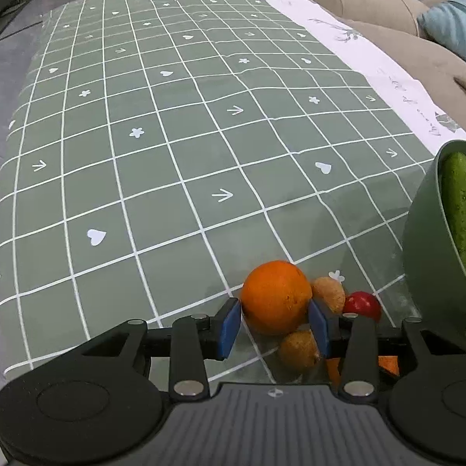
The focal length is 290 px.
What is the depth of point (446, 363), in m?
0.060
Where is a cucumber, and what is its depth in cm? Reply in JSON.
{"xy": [459, 178], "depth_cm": 19.4}
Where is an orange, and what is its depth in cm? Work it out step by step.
Pixel: (276, 293)
Edges: (265, 334), (285, 261)
Span in pixels = √((285 - 265)² + (334 - 261)²) = 76 px
Physical span ≈ 4.1 cm
Distance = focal length · physical span / span in pixels = 290 · 4.1 / 76 = 15.6 cm
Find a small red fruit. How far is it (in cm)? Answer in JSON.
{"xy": [360, 302], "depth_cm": 17.6}
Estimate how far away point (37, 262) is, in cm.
15.5
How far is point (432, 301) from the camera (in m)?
0.171
